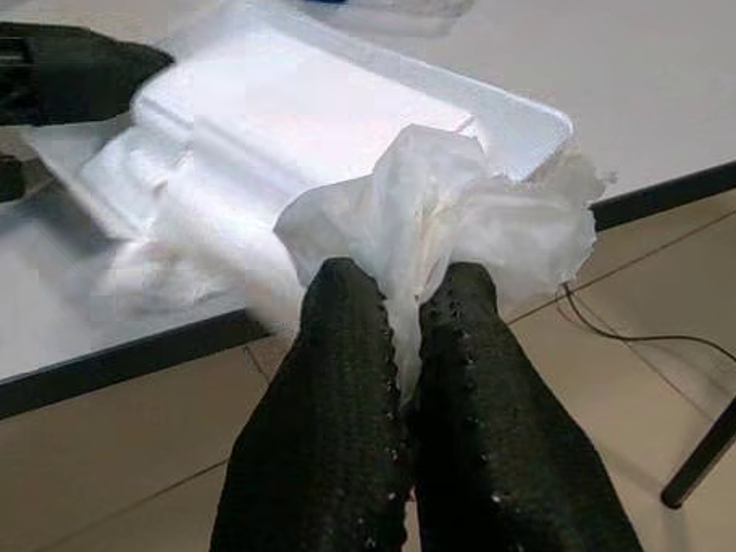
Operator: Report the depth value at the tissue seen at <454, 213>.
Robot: About 9.1 centimetres
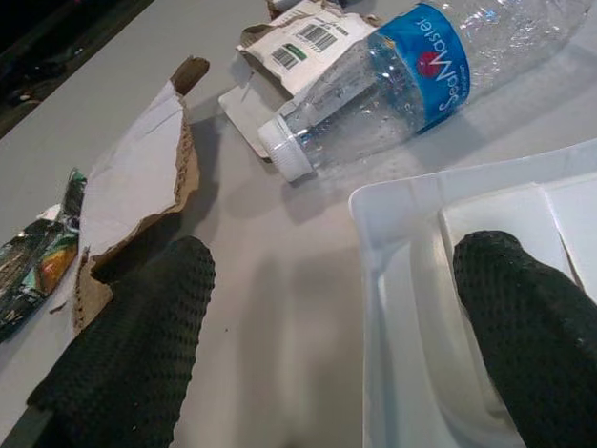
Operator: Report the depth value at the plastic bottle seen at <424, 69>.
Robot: About 15.5 centimetres
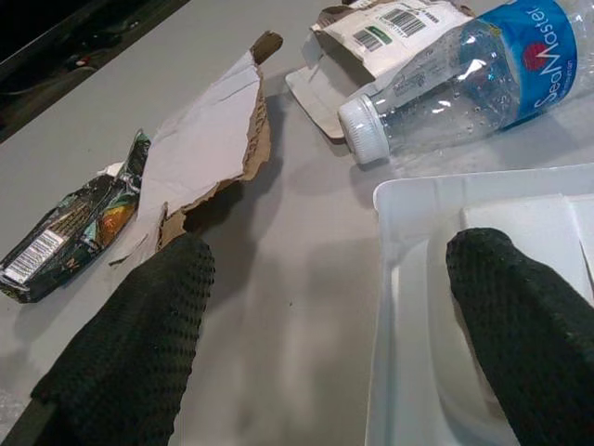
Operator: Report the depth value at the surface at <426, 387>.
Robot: About 11.8 centimetres
